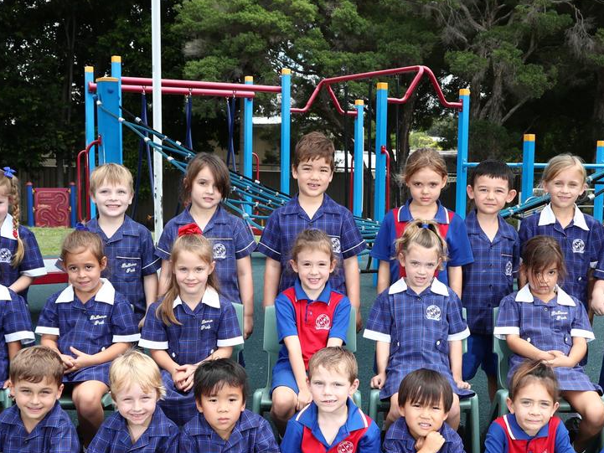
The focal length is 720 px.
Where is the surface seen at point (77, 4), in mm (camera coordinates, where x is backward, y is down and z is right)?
(-18665, -5581, -5645)

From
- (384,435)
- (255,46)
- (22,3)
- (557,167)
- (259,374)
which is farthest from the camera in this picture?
(22,3)

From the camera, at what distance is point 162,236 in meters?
3.62

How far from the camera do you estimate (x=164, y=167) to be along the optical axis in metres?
19.2

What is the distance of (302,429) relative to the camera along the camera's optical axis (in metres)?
2.64

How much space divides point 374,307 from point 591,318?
141cm

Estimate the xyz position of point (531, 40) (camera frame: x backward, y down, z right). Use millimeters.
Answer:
(-15525, -3981, 4924)

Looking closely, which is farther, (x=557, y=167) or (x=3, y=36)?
(x=3, y=36)

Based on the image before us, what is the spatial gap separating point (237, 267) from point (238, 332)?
549mm

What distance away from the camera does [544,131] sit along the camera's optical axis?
1979 centimetres

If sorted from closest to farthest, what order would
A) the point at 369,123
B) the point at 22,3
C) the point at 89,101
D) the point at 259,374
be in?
the point at 259,374, the point at 89,101, the point at 369,123, the point at 22,3

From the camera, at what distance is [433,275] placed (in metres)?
3.07

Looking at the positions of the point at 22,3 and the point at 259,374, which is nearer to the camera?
the point at 259,374

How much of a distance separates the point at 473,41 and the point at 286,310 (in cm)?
1400

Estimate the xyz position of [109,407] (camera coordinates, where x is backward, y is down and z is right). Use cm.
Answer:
(-296, 74, -79)

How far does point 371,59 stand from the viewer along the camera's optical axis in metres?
15.5

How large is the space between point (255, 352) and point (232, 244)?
174 centimetres

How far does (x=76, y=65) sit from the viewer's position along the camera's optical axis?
19.3 metres

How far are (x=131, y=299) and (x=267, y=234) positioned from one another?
29.2 inches

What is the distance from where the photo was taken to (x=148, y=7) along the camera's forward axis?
1828 cm

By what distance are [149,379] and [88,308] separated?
0.67m

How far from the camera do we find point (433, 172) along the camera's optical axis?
3.35 metres

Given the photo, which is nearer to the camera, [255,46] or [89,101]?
[89,101]
